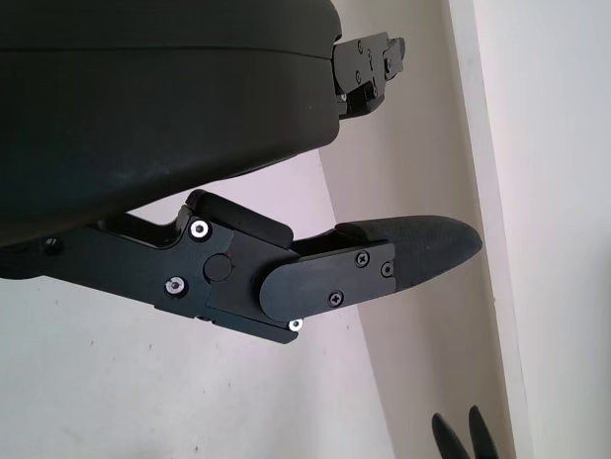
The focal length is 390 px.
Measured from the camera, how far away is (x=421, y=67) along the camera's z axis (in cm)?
49.3

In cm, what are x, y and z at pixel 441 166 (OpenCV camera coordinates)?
(18.5, -8.6, 52.5)

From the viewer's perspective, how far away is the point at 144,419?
0.21 meters

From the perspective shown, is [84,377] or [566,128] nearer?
[84,377]

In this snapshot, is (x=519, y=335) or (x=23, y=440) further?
(x=519, y=335)

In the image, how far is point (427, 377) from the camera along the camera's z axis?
0.64 metres

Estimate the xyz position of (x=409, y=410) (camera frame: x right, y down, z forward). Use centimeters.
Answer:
(18.1, 31.2, 67.1)

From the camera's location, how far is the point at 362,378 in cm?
57.9

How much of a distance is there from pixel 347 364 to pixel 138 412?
0.36 metres

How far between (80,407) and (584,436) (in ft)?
2.31

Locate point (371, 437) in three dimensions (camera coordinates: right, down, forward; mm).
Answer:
(97, 308, 574)

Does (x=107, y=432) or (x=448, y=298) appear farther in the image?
(x=448, y=298)

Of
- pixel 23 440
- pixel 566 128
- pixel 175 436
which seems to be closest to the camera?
pixel 23 440

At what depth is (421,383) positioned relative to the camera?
2.124ft

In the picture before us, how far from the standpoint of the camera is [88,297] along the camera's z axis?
19.3 centimetres

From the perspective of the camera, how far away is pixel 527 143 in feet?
1.60

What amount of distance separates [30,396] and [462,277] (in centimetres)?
53.3

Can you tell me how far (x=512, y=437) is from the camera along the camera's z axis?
577mm

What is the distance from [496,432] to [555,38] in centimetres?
59.1

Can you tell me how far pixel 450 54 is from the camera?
0.47m

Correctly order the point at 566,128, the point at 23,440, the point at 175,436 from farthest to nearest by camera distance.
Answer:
the point at 566,128, the point at 175,436, the point at 23,440

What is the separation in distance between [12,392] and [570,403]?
689 mm

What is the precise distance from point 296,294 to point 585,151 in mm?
531
